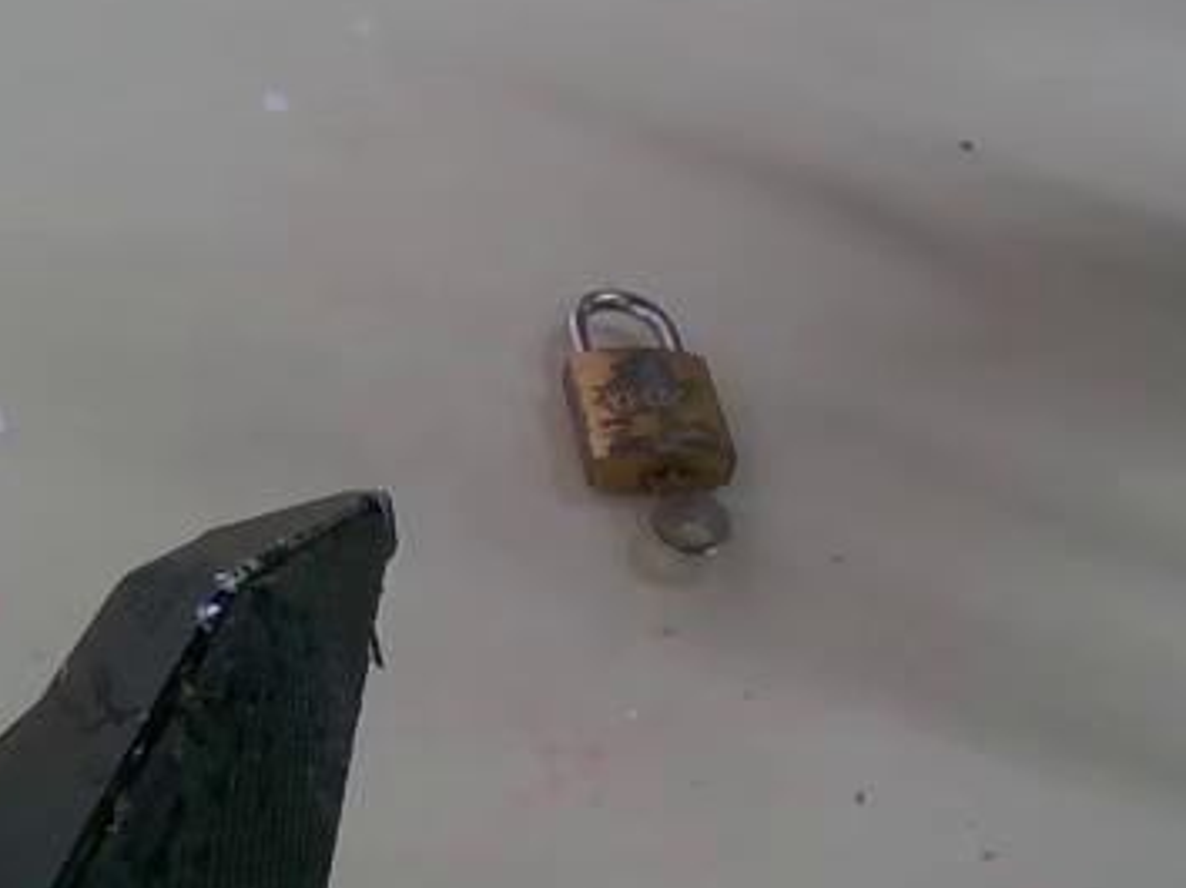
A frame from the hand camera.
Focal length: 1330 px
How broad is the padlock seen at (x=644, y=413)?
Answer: 22 mm.
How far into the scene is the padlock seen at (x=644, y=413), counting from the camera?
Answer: 199 mm.
